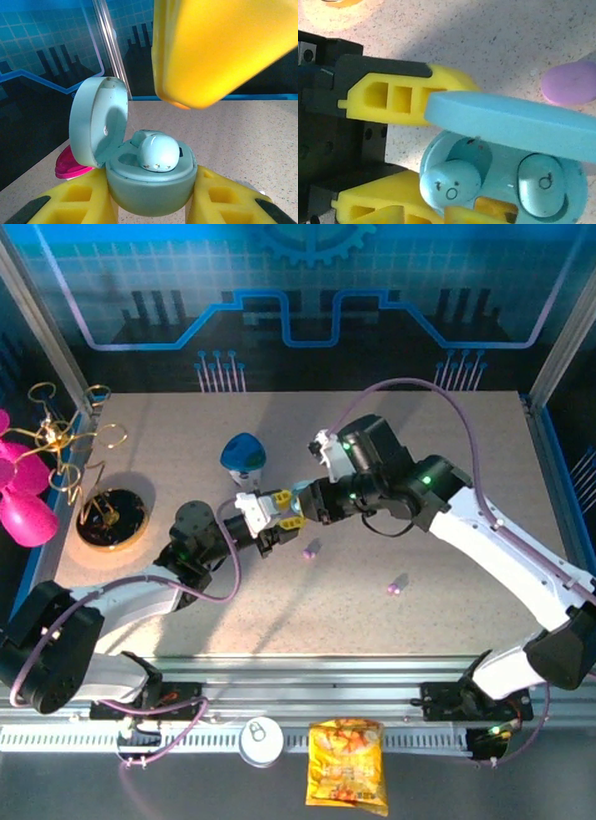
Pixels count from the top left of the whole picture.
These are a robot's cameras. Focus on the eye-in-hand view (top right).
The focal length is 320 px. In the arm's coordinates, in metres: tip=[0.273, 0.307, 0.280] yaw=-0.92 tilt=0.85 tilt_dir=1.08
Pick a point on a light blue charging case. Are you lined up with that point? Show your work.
Light blue charging case: pixel (516, 185)
Spot straight below the gripper: (538, 205)
Gap right in the picture ≈ 0.023 m (measured in the arm's xy plane; from this camera angle, the point appears left of the landing spot)
Gap up in the picture ≈ 0.010 m
Picture right, in the arm's axes = (cos(yaw), sin(yaw)) = (cos(-0.92), sin(-0.92)) = (0.606, -0.796)
Picture up, in the arm's axes = (-sin(yaw), cos(yaw)) = (0.796, 0.606)
Move = gap right × picture right + gap up × picture up = 0.023 × (0.606, -0.796) + 0.010 × (0.796, 0.606) = (0.022, -0.012) m
New position = tip + move = (0.273, 0.307) + (0.022, -0.012) = (0.295, 0.295) m
Length of the move = √(0.022² + (-0.012)²) = 0.025 m
Lined up (within 0.02 m)? 0.025 ≥ 0.02, so no
